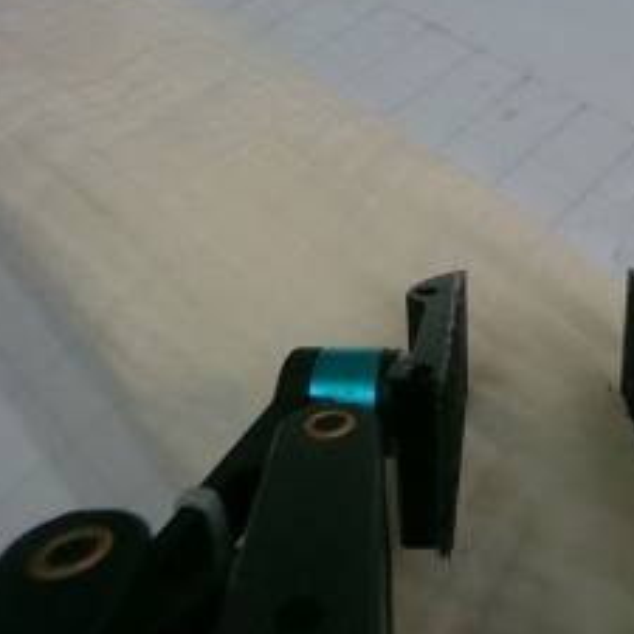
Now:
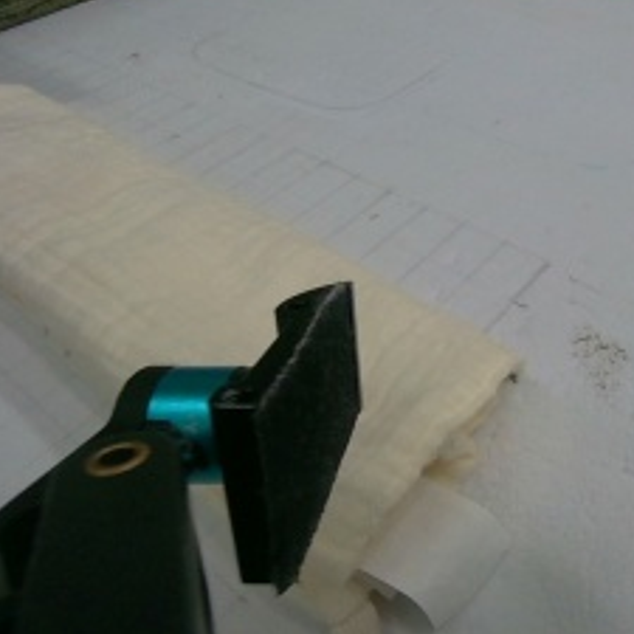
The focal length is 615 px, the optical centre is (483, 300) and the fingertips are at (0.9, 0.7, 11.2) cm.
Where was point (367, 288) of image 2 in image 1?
[509, 230]
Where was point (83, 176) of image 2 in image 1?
[90, 29]
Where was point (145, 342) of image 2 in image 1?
[181, 333]
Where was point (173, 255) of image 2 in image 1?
[221, 167]
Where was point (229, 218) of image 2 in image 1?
[303, 107]
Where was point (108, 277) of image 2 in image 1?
[119, 203]
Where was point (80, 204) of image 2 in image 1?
[78, 73]
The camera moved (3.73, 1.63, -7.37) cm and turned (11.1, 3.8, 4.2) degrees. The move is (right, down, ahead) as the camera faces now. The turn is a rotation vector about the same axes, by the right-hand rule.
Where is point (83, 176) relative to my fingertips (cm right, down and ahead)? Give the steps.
Same point in image 1: (90, 29)
Lens distortion: small
Without the rotation = (90, 29) rotated by (-11.1, -3.8, -4.2) degrees = (41, 182)
Parallax in x = 41 - 83 = -42 px
Pixels from centre = 41 - 483 = -442 px
Depth = (focal length · move right - pixels from centre · move ahead) / parallax = (615 · 3.73 - (-442) · (-7.37)) / (-42) = (2293.95 - 3257.54) / (-42) = -963.59 / (-42) = 22.9 cm
Right of the camera ≈ -15.1 cm
Down from the camera ≈ -4.7 cm
From the fingertips = (right, down, depth) - fingertips = (-15.1, -4.7, 22.9) - (0.9, 0.7, 11.2) = (-16.0, -5.4, 11.7) cm
Would closing now pinch that exact spot? no
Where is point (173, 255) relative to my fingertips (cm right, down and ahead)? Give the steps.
Same point in image 1: (221, 167)
Lens distortion: small
Without the rotation = (221, 167) rotated by (-11.1, -3.8, -4.2) degrees = (172, 307)
Parallax in y = 307 - 255 = 52 px
Pixels from centre = 307 - 300 = 7 px
Depth = (focal length · move down - pixels from centre · move ahead) / parallax = (615 · 1.63 - 7 · (-7.37)) / 52 = (1002.45 - (-51.59)) / 52 = 1054.04 / 52 = 20.3 cm
Right of the camera = (x - centre x) · depth / focal length = (173 - 483) · 20.3 / 615 = -10.2 cm
Down from the camera = (y - centre y) · depth / focal length = (255 - 300) · 20.3 / 615 = -1.5 cm
From the fingertips = (right, down, depth) - fingertips = (-10.2, -1.5, 20.3) - (0.9, 0.7, 11.2) = (-11.1, -2.2, 9.1) cm
Would closing now pinch that exact spot? no
